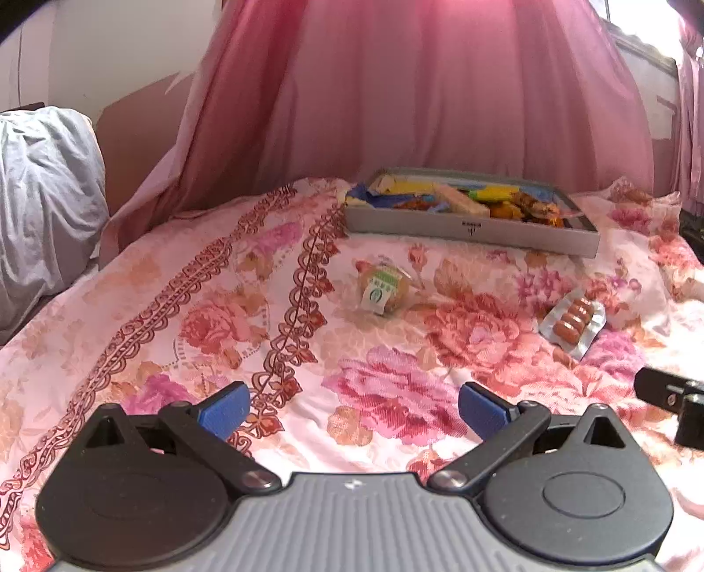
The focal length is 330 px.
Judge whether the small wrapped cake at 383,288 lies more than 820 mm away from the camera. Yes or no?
no

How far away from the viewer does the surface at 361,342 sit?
31.6 cm

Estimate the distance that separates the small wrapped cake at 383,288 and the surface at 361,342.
6.1 cm

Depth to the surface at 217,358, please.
28.7 cm

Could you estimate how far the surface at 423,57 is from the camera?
54.6 cm

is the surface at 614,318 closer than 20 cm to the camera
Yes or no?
no

